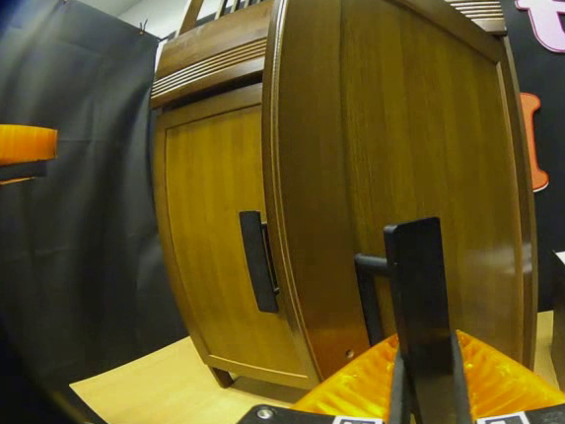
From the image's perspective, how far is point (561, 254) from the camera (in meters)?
0.356

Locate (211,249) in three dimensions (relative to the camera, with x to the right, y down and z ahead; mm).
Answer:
(-117, 67, 495)

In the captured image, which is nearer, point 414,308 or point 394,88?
point 414,308

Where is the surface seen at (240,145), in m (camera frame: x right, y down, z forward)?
(-0.065, -0.103, 0.445)

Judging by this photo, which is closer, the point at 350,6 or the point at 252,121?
the point at 350,6

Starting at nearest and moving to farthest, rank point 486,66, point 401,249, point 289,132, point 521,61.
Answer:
point 401,249 → point 289,132 → point 486,66 → point 521,61

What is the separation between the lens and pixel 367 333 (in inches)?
6.61

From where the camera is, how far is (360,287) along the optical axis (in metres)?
0.167

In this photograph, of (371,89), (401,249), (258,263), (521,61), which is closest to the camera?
(401,249)

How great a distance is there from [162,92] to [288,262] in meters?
0.499

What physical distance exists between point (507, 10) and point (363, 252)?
0.987 m

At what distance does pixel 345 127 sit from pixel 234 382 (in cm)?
67.3

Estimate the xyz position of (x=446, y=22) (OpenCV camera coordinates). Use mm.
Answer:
(128, -196, 207)

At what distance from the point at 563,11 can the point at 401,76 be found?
93.7 centimetres

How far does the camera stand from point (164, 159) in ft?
1.723

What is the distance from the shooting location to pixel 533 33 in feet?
1.754

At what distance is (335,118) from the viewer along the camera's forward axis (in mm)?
161

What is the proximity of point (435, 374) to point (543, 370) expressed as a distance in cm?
52.5

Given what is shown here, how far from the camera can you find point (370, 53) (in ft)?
0.565

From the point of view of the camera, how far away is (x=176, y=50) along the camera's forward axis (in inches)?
19.51

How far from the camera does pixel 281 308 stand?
44.1cm

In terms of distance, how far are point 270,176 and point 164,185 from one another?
1.413 ft

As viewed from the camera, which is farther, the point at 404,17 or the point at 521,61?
the point at 521,61
